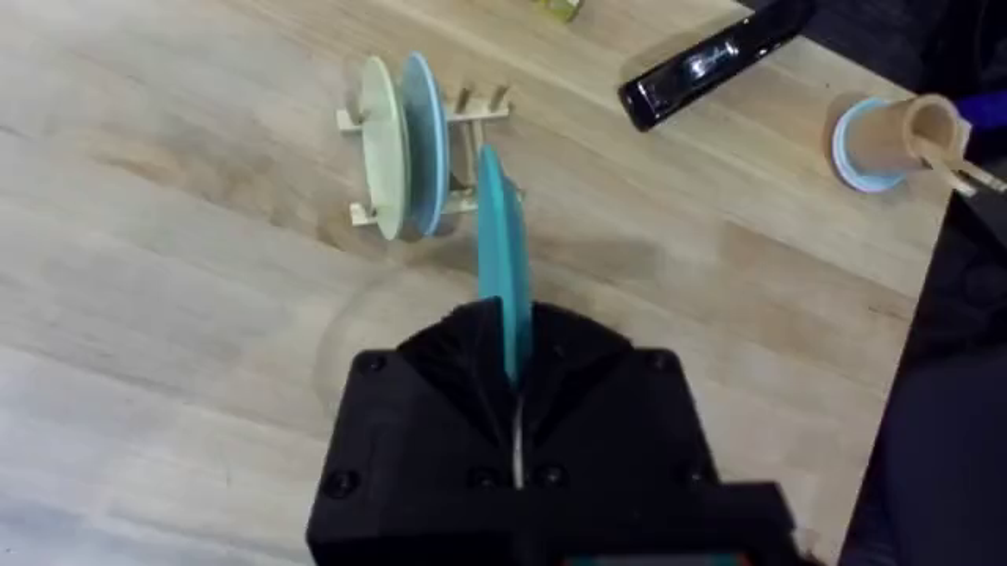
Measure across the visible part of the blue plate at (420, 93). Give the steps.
Physical size ≈ 10.7 cm
Edges: (419, 53), (433, 232)
Size in pixels = sqrt((433 - 419)^2 + (232 - 53)^2) = 180 px
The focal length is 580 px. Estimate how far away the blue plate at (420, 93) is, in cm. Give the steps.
Depth = focal length * physical size / size in pixels = 580 * 10.7 / 180 = 34.5 cm
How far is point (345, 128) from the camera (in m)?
0.411
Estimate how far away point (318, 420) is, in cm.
42.3
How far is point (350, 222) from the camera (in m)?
0.428
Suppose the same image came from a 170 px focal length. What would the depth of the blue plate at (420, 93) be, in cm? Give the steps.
Depth = focal length * physical size / size in pixels = 170 * 10.7 / 180 = 10.1 cm
